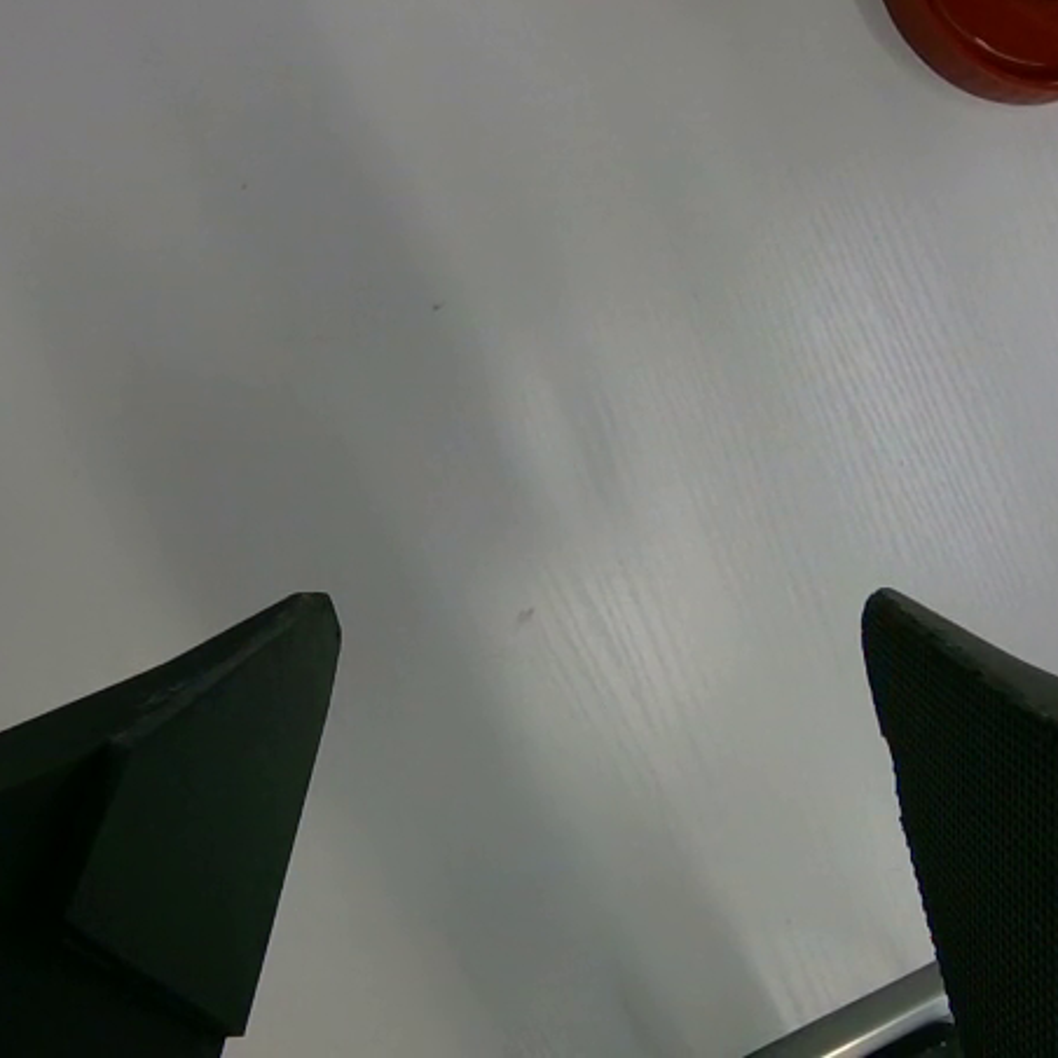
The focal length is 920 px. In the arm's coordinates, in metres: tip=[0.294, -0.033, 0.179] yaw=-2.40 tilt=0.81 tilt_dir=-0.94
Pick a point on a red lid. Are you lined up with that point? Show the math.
Red lid: pixel (1024, 17)
Going straight down, the gripper lands at: (543, 520)
Gap right in the picture ≈ 0.163 m
Gap up in the picture ≈ 0.167 m
Picture right, in the arm's axes = (cos(yaw), sin(yaw)) = (cos(-2.40), sin(-2.40)) = (-0.737, -0.675)
Picture up, in the arm's axes = (-sin(yaw), cos(yaw)) = (0.675, -0.737)
Move = gap right · picture right + gap up · picture up = 0.163 · (-0.737, -0.675) + 0.167 · (0.675, -0.737) = (-0.007, -0.233) m
Target = tip + move = (0.294, -0.033) + (-0.007, -0.233) = (0.287, -0.266) m
Length of the move = √((-0.007)² + (-0.233)²) = 0.233 m
Lined up (within 0.02 m)? 0.233 ≥ 0.02, so no
